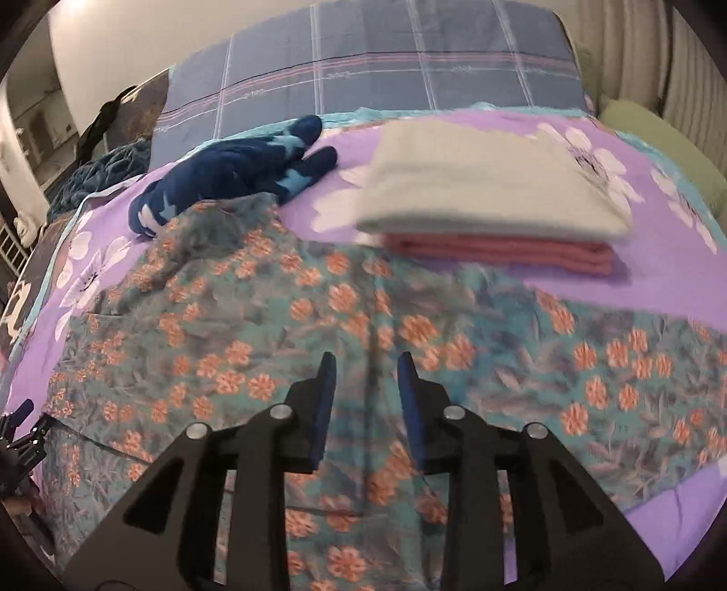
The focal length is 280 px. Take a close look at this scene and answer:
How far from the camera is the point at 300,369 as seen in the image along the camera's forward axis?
0.164 metres

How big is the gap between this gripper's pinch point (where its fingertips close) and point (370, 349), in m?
0.033

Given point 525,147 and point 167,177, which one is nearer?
point 525,147

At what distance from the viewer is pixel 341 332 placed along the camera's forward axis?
17.3cm

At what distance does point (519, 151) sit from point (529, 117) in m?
0.352

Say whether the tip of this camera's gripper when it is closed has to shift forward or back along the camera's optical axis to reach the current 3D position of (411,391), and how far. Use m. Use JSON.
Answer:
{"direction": "back", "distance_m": 0.038}

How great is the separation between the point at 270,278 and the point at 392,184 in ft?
0.385

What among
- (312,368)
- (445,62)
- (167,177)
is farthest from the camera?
(445,62)

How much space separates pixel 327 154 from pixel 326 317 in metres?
0.251

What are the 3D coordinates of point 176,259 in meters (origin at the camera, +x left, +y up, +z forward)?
(0.188, 0.029, 0.233)

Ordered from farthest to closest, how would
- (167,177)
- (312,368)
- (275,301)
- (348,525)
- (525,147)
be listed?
(167,177) → (525,147) → (275,301) → (312,368) → (348,525)

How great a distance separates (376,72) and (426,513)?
88.2 cm

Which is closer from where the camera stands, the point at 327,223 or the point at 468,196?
the point at 468,196

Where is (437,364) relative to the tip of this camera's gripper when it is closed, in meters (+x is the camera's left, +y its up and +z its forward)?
(-0.038, -0.004, 0.013)

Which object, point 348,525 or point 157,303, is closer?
point 348,525

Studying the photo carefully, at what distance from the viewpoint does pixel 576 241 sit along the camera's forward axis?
154 millimetres

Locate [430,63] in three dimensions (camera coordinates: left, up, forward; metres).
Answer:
(-0.196, 0.657, 0.603)

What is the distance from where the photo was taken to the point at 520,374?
0.131 meters

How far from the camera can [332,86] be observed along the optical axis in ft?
2.046

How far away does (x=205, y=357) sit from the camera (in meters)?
0.176

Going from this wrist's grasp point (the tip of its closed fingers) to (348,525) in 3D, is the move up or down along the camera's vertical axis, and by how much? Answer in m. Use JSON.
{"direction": "down", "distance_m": 0.082}

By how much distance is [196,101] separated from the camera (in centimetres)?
63.7

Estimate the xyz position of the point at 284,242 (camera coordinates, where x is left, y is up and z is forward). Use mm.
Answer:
(66, 38, 225)

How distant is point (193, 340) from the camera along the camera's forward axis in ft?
0.612

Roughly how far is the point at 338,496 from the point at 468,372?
0.093 m

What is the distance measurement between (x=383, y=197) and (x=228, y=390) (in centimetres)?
16.8

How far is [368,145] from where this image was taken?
39.3cm
